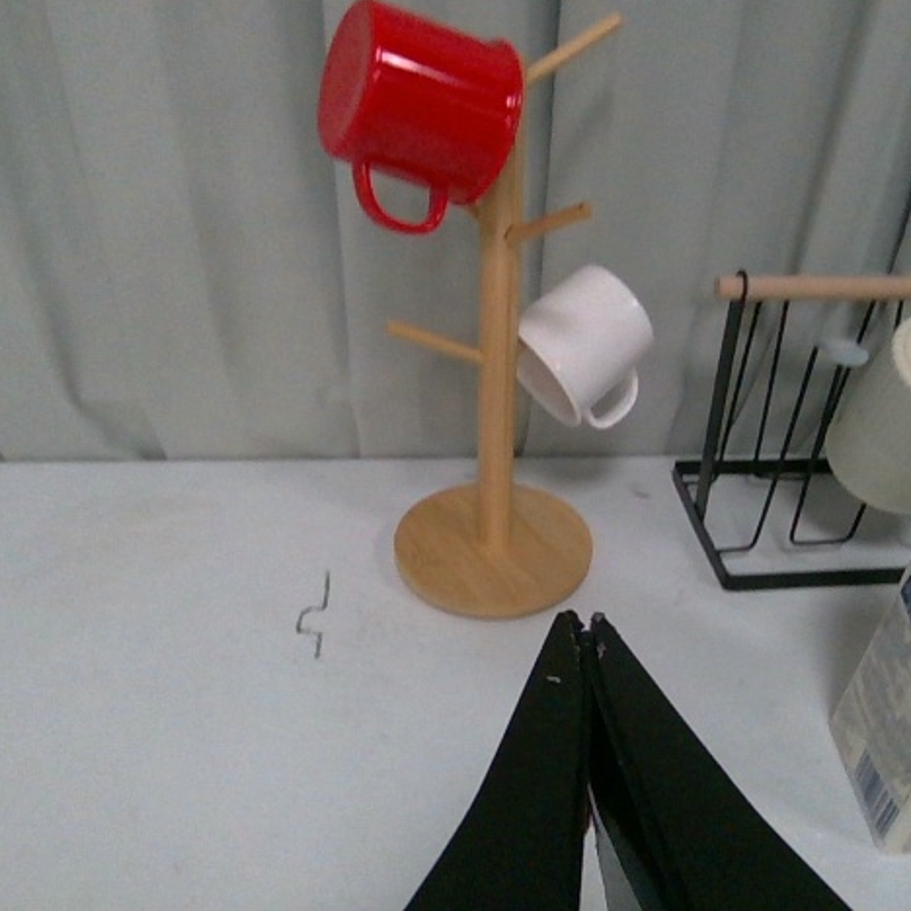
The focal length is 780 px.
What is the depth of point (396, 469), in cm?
59.2
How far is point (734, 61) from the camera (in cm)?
42.3
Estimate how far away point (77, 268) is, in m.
0.487
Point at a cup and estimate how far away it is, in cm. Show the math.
Position in the image: (420, 100)
Edges: (320, 93), (508, 154)
Size in the image = sqrt((508 - 320)**2 + (154 - 93)**2) = 198 px
Physical size ~ 8.7 cm
Depth = focal length * physical size / size in the image = 780 * 8.7 / 198 = 34.3 cm
